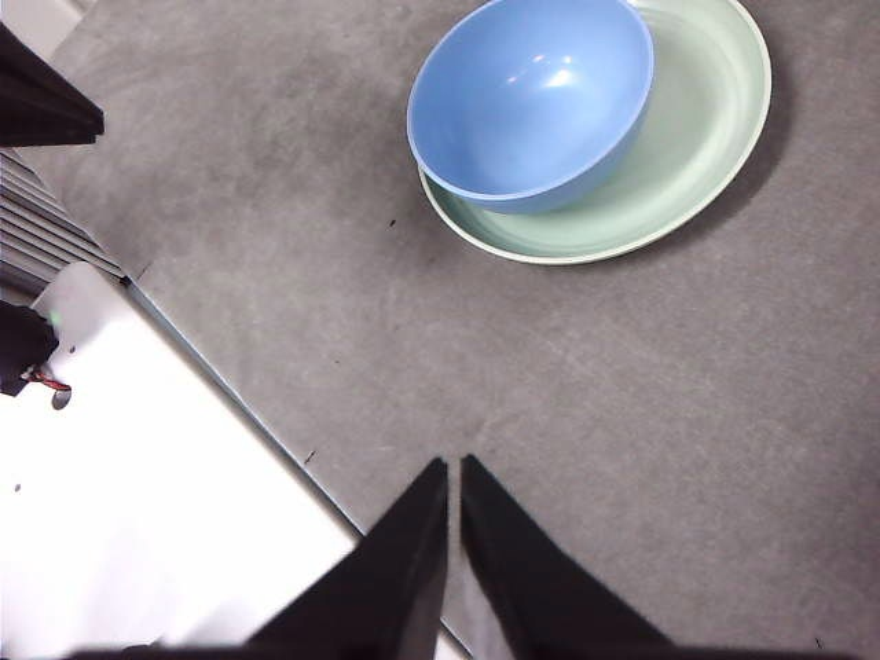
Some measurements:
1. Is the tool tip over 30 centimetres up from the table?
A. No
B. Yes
A
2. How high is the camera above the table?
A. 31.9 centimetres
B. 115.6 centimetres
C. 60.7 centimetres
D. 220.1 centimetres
A
